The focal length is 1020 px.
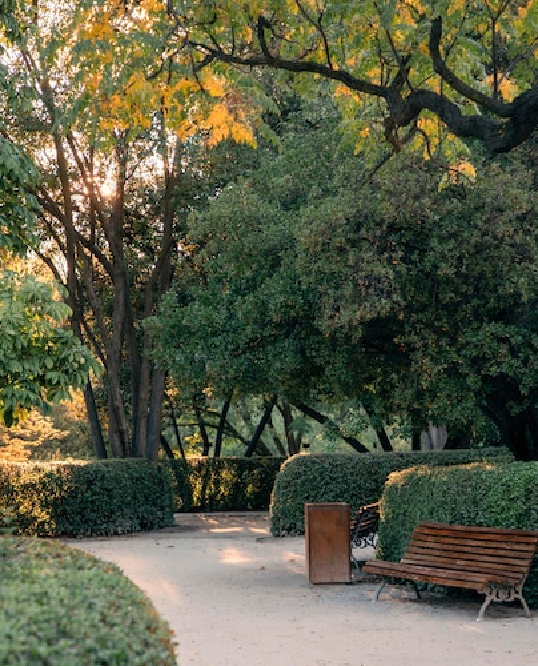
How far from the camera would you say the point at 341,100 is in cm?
1037

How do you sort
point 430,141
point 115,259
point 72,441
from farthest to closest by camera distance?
point 72,441 > point 115,259 > point 430,141

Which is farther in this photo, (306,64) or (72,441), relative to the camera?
(72,441)

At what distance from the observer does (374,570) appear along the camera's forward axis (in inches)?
439

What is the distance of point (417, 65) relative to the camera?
926cm

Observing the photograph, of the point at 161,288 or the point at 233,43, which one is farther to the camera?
the point at 161,288

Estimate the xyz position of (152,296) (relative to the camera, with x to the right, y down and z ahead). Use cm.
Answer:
(-282, -89, 2487)

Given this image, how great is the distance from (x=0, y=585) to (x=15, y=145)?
750cm

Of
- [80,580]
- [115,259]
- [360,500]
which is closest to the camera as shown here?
[80,580]

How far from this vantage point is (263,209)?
1696 centimetres

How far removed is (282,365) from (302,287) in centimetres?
176

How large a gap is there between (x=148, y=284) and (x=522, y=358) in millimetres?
12920

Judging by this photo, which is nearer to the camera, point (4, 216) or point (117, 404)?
point (4, 216)

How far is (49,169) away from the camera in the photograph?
23774 millimetres

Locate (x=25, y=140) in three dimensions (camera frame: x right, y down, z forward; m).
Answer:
(-5.41, -4.29, 22.81)

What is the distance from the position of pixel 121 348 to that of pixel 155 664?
73.8ft

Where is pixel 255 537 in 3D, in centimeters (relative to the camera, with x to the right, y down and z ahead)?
(-28, 417, 2102)

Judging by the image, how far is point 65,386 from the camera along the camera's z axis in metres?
10.7

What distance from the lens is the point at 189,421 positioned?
3607 cm

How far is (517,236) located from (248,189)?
600cm

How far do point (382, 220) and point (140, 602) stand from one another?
983 centimetres

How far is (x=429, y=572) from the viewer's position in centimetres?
1069

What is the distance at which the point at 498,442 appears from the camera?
24887 mm
